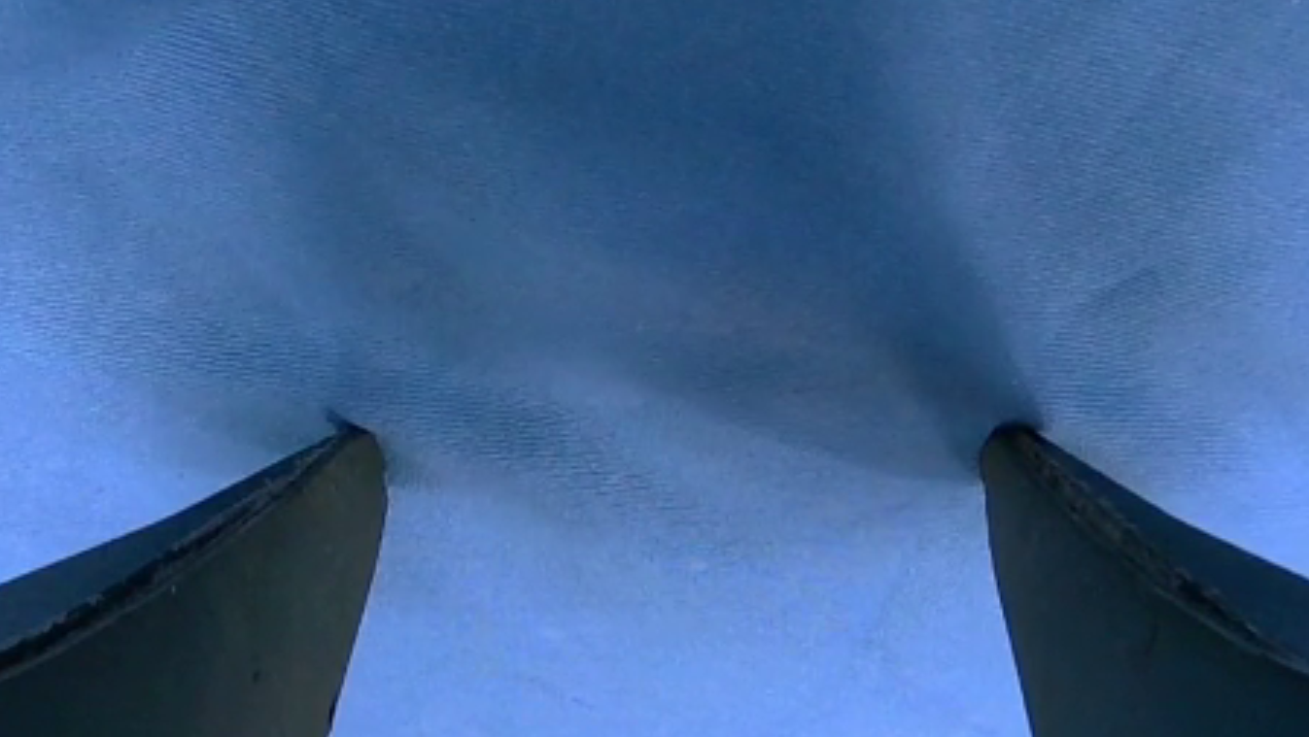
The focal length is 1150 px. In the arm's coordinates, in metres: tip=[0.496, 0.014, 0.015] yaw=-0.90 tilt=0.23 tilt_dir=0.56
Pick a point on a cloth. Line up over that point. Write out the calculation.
Cloth: at (669, 65)
Spot straight below the gripper: (687, 451)
Error right in the picture: about -0.001 m
Error up in the picture: about 0.055 m
Picture right, in the arm's axes = (cos(yaw), sin(yaw)) = (cos(-0.90), sin(-0.90)) = (0.622, -0.783)
Picture up, in the arm's axes = (-sin(yaw), cos(yaw)) = (0.783, 0.622)
Move = error right * picture right + error up * picture up = -0.001 * (0.622, -0.783) + 0.055 * (0.783, 0.622) = (0.042, 0.035) m
New position = tip + move = (0.496, 0.014) + (0.042, 0.035) = (0.538, 0.049) m
Length of the move = sqrt(0.042^2 + 0.035^2) = 0.055 m
Lined up already (within 0.02 m)? 0.055 >= 0.02, so no
